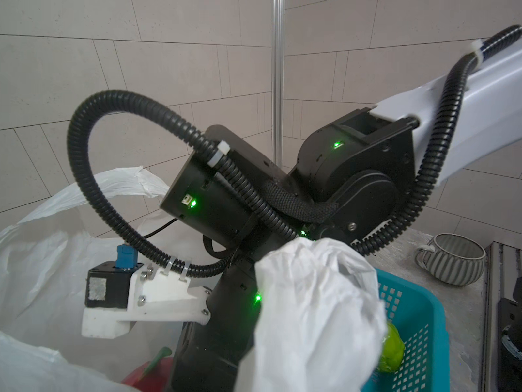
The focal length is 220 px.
sensor-to-grey ribbed cup @ 450,257 distance (millimetres) = 448
the surface at 22,120 camera range (millimetres) = 418
distance camera to the surface at 137,70 (millimetres) = 533
